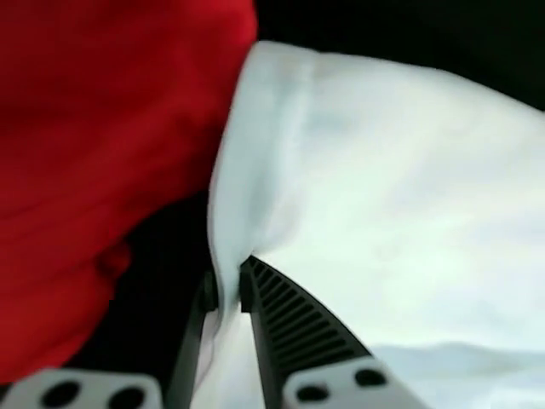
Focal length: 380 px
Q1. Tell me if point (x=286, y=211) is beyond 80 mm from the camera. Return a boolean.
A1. true

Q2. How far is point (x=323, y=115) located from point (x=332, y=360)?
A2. 88 mm

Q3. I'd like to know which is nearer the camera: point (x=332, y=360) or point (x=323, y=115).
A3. point (x=332, y=360)

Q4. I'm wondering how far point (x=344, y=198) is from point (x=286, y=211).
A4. 24 mm

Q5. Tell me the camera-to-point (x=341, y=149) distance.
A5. 146 mm

